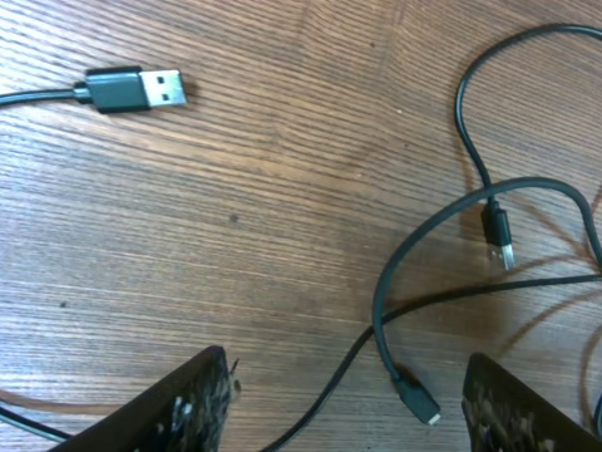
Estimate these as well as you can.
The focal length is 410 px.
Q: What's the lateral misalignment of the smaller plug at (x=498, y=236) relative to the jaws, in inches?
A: Something like 2.8 inches right.
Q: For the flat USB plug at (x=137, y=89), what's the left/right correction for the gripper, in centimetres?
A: 7.4 centimetres left, roughly.
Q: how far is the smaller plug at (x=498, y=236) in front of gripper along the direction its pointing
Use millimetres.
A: Something like 106 millimetres.
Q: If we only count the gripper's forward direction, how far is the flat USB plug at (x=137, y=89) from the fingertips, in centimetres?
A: About 7.6 centimetres, forward only.
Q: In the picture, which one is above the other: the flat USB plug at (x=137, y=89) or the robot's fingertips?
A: The flat USB plug at (x=137, y=89) appears above the robot's fingertips in the picture.
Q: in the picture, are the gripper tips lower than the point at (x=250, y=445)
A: No.
